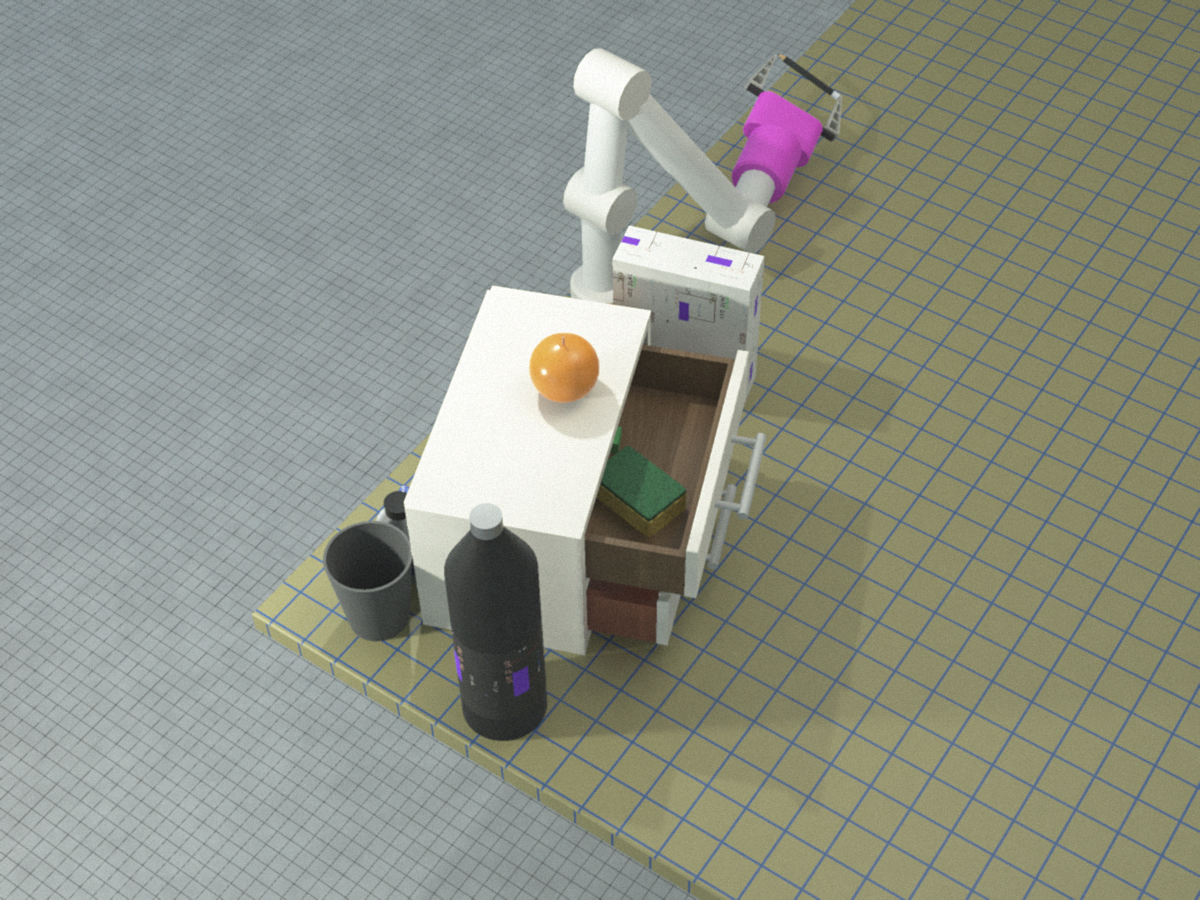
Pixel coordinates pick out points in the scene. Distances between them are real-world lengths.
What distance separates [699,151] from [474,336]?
0.39m

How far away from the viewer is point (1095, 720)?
1.82 meters

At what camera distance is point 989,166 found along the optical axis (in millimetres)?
2376

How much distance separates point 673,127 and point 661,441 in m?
0.38

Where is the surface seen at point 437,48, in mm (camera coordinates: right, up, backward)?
(-353, 873, -3885)

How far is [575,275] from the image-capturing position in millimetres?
2201

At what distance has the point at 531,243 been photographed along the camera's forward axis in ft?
11.41

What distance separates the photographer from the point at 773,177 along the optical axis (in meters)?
2.22

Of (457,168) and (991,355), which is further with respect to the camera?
(457,168)

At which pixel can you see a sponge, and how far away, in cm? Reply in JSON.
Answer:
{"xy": [640, 492], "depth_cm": 183.5}

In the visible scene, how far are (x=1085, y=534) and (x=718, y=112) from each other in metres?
1.95

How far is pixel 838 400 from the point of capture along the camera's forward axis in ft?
6.91

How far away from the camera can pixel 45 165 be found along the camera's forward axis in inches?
143.66

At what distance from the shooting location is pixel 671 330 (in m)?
2.04

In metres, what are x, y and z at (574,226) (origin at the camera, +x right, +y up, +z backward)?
(-0.050, 0.439, -3.507)

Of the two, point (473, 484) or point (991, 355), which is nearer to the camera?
point (473, 484)

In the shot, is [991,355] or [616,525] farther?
[991,355]

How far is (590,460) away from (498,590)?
0.713ft

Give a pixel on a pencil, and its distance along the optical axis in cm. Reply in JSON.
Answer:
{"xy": [809, 76], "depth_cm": 236.1}
